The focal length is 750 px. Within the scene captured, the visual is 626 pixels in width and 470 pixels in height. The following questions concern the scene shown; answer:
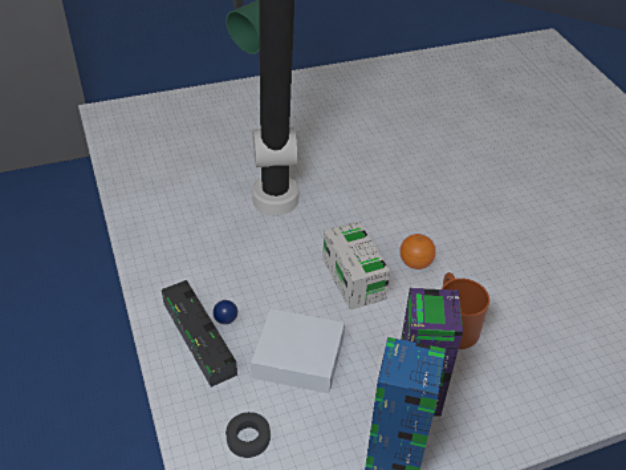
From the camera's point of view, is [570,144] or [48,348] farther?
[48,348]

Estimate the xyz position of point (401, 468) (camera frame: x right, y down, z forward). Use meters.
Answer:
(0.118, 0.311, 0.998)

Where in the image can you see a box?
[356,264]

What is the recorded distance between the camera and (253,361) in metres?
1.110

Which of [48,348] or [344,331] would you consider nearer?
[344,331]

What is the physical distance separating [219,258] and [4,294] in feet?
3.336

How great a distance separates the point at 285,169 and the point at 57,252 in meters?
1.090

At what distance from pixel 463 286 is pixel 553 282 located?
8.10 inches

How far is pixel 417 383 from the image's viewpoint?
87.6 centimetres

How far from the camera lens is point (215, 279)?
1.280 metres

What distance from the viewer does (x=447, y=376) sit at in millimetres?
1024

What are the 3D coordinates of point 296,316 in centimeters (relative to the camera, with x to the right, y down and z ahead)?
(-2.6, 12.7, 117.2)

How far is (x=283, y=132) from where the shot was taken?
1.268 meters

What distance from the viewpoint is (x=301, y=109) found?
5.368 ft

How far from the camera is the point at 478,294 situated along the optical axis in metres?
1.184

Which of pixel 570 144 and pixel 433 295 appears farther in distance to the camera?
pixel 570 144

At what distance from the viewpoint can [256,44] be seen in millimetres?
1514

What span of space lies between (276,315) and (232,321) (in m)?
0.076
